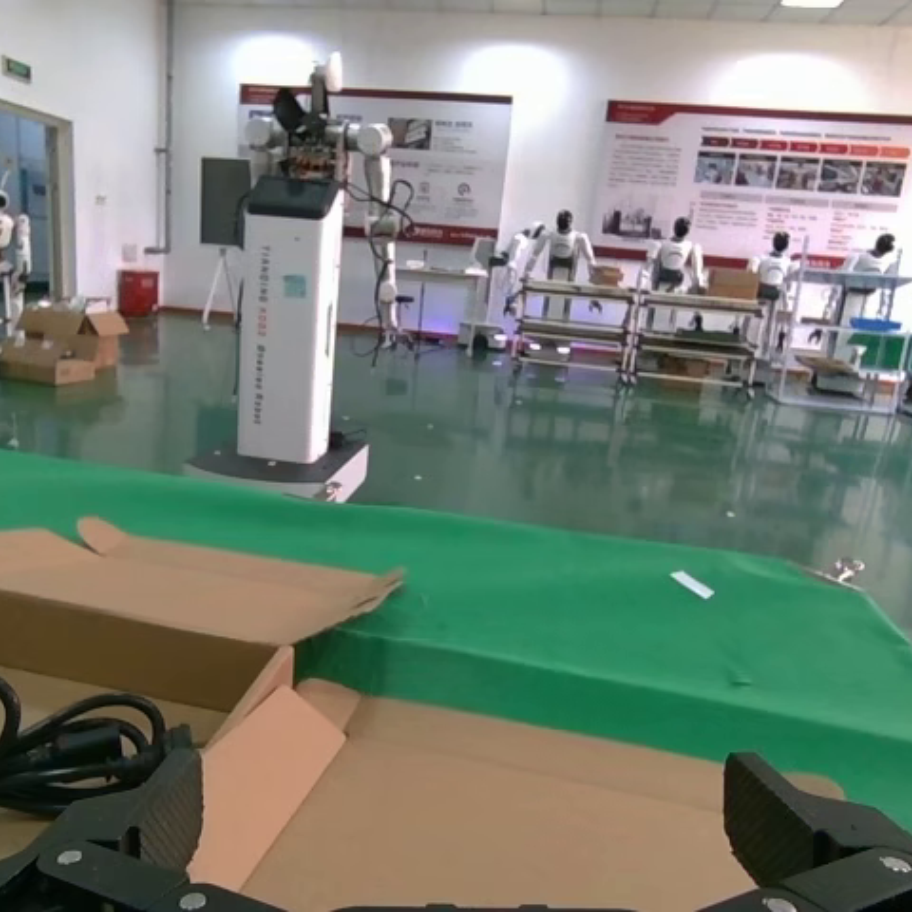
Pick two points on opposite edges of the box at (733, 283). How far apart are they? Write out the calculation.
Physical size ≈ 33.9 cm
Endpoints: (710, 281), (757, 286)
Size in pixels = √((757 - 710)² + (286 - 281)²) = 47 px
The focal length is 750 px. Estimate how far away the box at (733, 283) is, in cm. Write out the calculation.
Depth = focal length × physical size / size in pixels = 750 × 33.9 / 47 = 541.0 cm
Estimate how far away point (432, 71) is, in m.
6.023
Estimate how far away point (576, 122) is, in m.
5.967
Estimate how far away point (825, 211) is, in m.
5.787
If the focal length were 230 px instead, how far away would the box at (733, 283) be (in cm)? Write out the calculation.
Depth = focal length × physical size / size in pixels = 230 × 33.9 / 47 = 165.9 cm
